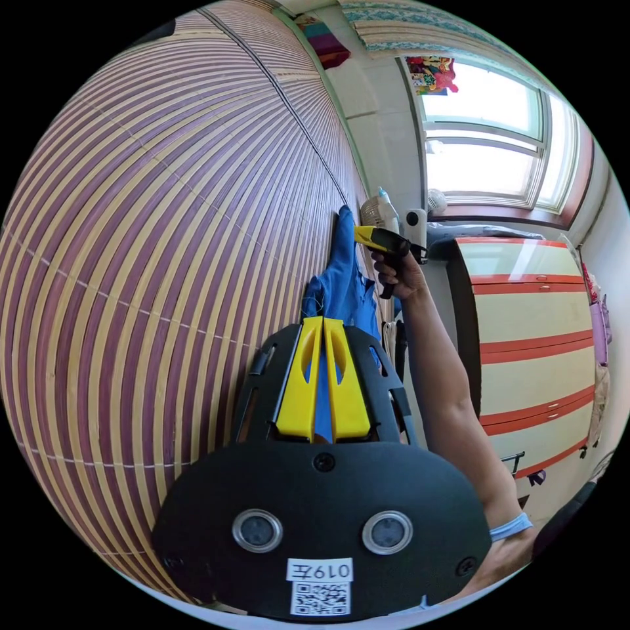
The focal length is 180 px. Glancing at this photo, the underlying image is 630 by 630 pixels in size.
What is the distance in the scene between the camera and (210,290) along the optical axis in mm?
154

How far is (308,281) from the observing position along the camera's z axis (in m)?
0.328

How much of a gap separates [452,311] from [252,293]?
3102mm

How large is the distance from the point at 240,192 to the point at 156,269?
14.4 centimetres

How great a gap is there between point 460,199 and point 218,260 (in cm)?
368.6

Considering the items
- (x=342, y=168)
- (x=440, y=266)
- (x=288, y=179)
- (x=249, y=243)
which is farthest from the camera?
(x=440, y=266)

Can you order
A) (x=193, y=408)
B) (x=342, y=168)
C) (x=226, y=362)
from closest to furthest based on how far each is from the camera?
(x=193, y=408) → (x=226, y=362) → (x=342, y=168)

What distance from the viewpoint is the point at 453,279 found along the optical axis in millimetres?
2355

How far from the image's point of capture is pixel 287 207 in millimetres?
276

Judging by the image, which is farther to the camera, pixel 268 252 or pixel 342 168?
pixel 342 168

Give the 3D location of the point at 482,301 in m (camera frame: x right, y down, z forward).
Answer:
(1.875, -0.214, 1.613)

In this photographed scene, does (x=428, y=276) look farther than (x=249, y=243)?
Yes

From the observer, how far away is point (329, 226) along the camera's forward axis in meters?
0.440

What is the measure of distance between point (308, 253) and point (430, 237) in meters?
2.518

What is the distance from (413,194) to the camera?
194.6 centimetres

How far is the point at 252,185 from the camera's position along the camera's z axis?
0.662 feet

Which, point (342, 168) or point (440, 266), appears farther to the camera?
point (440, 266)

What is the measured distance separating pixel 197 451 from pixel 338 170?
35.92 inches

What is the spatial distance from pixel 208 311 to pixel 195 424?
103 millimetres

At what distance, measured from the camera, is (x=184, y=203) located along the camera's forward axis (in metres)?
0.122

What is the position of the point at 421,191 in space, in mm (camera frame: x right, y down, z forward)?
(1369, -1698, 1864)

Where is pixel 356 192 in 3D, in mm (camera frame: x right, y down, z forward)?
(262, -859, 1061)

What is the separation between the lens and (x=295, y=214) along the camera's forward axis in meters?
0.296
